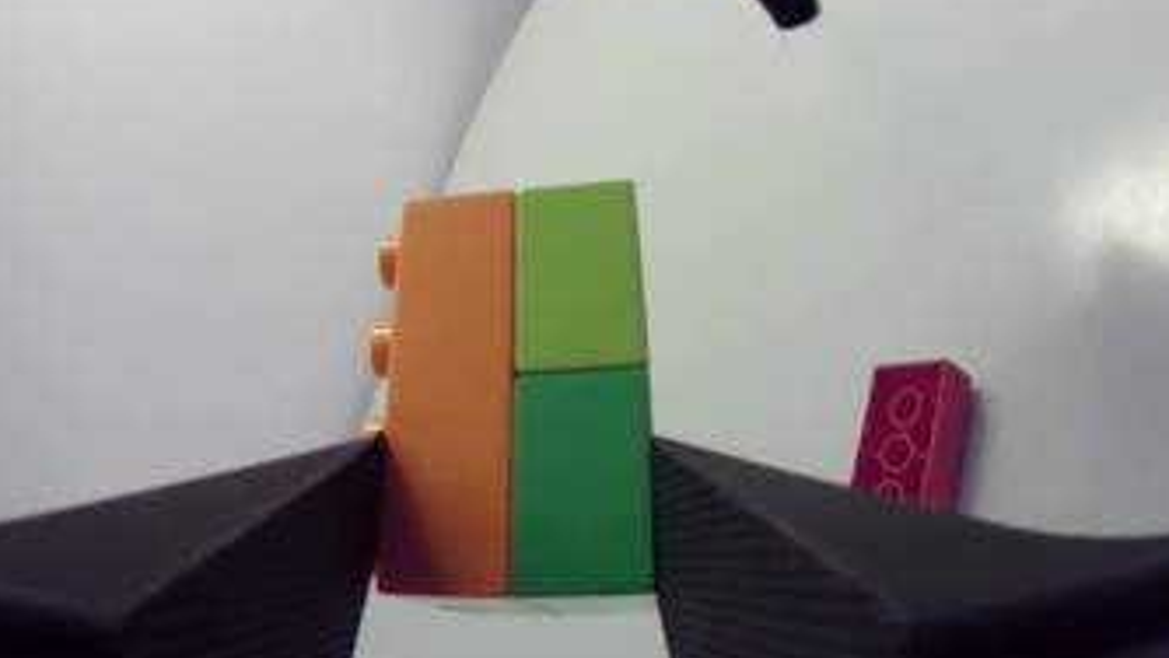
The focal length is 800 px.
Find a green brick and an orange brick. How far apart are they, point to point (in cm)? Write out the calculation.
Green brick: at (579, 285), depth ≈ 11.2 cm
Orange brick: at (446, 267), depth ≈ 11.6 cm
Difference across the image ≈ 1.9 cm
Depth difference = 11.6 − 11.2 = 0.4 cm
Straight-line distance = √(difference across the image² + depth difference²) = √(1.9² + 0.4²) = 1.9 cm
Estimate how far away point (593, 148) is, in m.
0.593
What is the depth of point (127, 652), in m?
0.036
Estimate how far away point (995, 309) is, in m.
0.240
